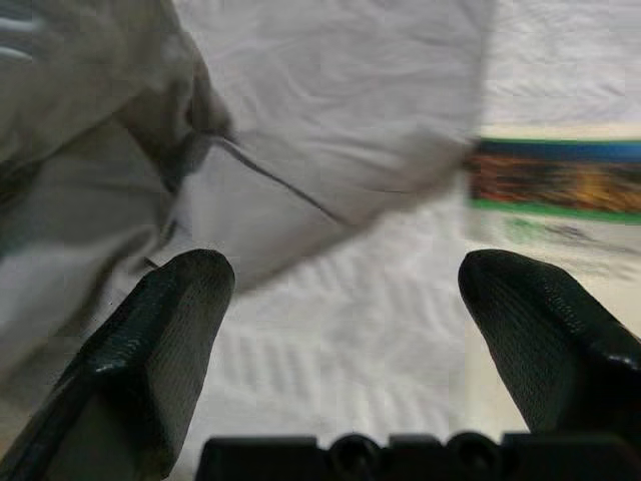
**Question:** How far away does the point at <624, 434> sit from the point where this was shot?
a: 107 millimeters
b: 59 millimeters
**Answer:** b

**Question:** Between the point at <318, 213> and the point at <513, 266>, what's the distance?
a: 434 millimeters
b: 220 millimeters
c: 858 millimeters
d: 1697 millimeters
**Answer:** b

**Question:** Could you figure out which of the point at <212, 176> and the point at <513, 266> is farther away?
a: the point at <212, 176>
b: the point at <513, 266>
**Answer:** a

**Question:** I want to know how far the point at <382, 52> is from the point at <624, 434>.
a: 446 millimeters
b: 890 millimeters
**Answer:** a

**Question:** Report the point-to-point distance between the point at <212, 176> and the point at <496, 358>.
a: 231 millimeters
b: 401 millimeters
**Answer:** a

